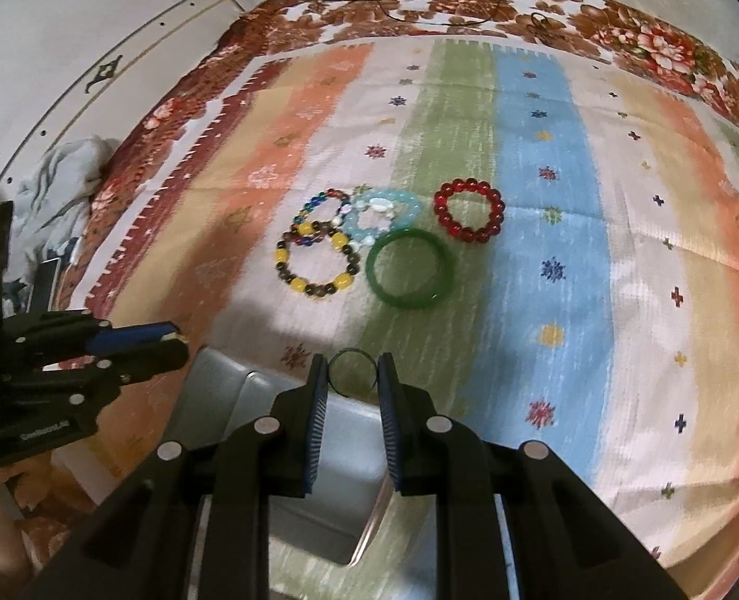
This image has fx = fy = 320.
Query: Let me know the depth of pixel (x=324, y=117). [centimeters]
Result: The camera is 38.6 centimeters from pixel (x=324, y=117).
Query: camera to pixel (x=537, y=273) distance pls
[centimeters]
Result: That's 23.9 centimeters.
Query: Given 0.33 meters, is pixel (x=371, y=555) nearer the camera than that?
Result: Yes
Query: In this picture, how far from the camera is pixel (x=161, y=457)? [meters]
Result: Pixel (x=161, y=457) sits about 0.060 meters away.
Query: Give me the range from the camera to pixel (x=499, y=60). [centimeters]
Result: I'd estimate 38.2 centimeters.
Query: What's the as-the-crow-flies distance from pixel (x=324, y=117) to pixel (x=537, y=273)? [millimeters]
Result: It comes to 338 millimeters.
